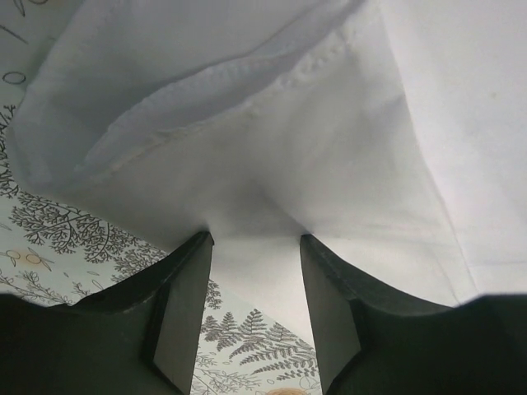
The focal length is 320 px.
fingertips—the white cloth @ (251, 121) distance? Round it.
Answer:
6 centimetres
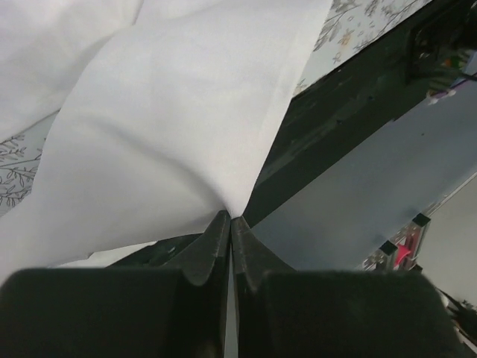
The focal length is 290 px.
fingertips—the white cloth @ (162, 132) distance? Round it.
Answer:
6 centimetres
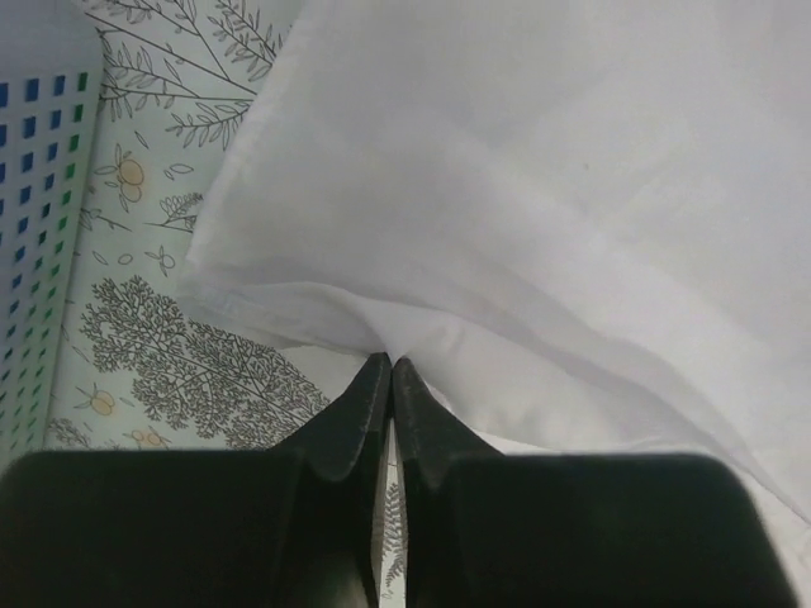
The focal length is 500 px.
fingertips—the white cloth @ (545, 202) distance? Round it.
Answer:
7 centimetres
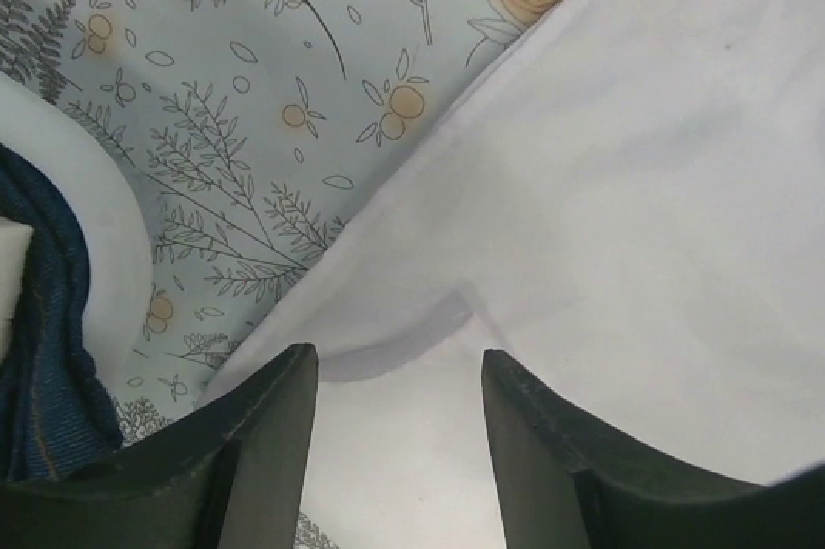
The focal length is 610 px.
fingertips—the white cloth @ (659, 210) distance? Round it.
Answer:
13 centimetres
